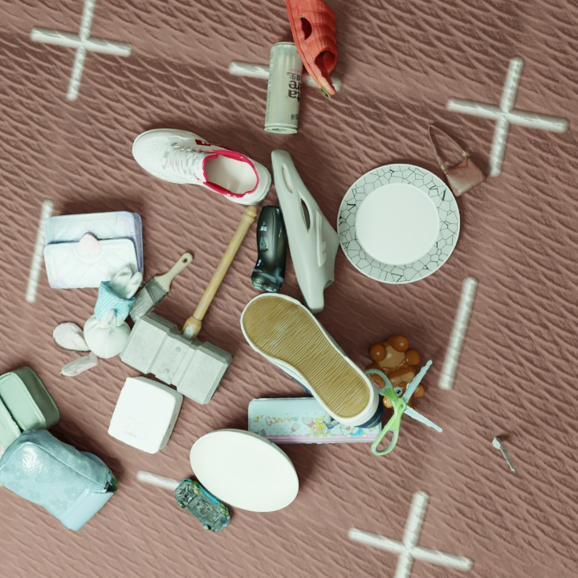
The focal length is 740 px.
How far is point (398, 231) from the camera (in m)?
1.170
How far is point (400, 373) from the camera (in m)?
1.137
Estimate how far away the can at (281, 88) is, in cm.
117.6
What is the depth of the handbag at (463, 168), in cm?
115.9
